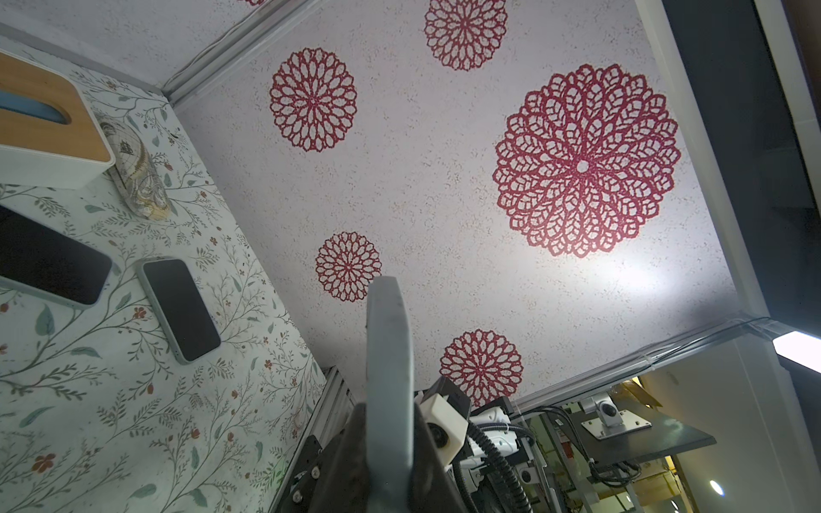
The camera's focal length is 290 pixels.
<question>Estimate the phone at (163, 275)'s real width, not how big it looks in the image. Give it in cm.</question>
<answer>6.7 cm</answer>
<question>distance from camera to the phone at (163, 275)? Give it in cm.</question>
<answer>42.0 cm</answer>
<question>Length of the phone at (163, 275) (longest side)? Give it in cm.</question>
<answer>15.0 cm</answer>
